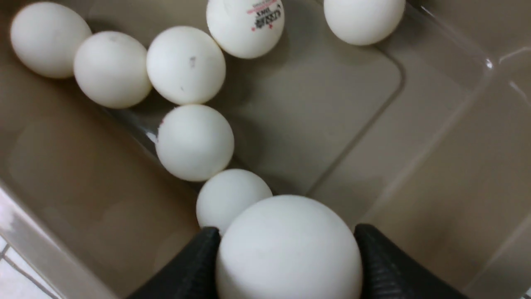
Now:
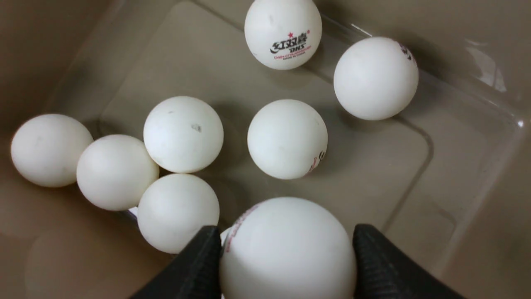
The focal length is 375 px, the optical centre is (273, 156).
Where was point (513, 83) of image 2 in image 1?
[489, 24]
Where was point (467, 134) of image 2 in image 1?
[441, 71]
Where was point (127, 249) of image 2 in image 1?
[117, 144]
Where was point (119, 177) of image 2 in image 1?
[113, 71]
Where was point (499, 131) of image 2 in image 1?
[471, 71]
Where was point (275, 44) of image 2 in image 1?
out of view
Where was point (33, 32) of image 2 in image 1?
out of view
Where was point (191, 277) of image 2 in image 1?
on the gripper
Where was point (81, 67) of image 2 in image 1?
out of view
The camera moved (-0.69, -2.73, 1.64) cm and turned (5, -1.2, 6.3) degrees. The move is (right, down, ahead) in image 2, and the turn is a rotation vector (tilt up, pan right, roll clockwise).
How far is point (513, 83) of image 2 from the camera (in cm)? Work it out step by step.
Same point in image 1: (489, 24)
Lens distortion: small
Corrected for the turn = (489, 24) rotated by (-5, 1.2, -6.3) degrees = (479, 36)
Disparity in y = 36 - 83 = -47 px
Pixels from centre = 36 - 156 = -120 px
Depth = (focal length · move down - pixels from centre · move ahead) / disparity = (375 · (-2.73) - (-120) · 1.64) / (-47) = (-1023.75 - (-196.8)) / (-47) = -826.95 / (-47) = 17.6 cm
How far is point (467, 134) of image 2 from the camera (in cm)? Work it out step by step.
Same point in image 1: (441, 71)
Lens distortion: small
Corrected for the turn = (441, 71) rotated by (-5, 1.2, -6.3) degrees = (439, 86)
Disparity in y = 86 - 134 = -48 px
Pixels from centre = 86 - 156 = -70 px
Depth = (focal length · move down - pixels from centre · move ahead) / disparity = (375 · (-2.73) - (-70) · 1.64) / (-48) = (-1023.75 - (-114.8)) / (-48) = -908.95 / (-48) = 18.9 cm
